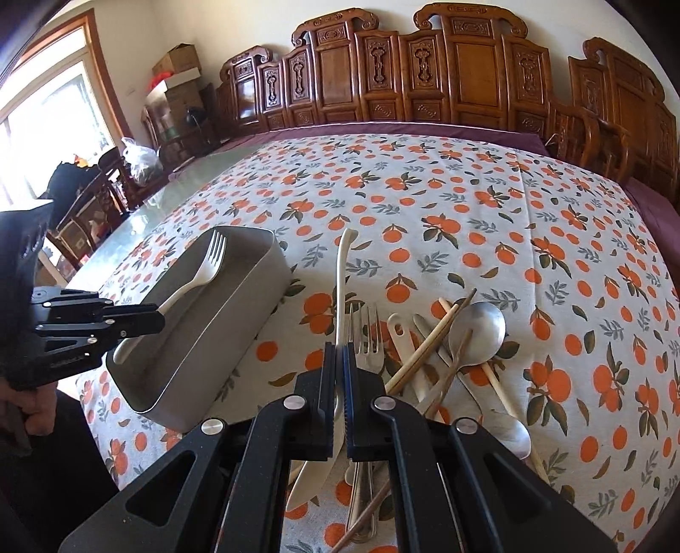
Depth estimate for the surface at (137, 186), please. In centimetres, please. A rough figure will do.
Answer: 131
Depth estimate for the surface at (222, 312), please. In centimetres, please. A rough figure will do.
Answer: 19
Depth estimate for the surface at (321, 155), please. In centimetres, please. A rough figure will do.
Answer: 52
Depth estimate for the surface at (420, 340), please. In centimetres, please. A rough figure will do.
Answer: 20
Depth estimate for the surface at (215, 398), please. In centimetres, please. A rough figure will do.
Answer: 20
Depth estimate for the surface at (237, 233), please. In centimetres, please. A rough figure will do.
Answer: 28
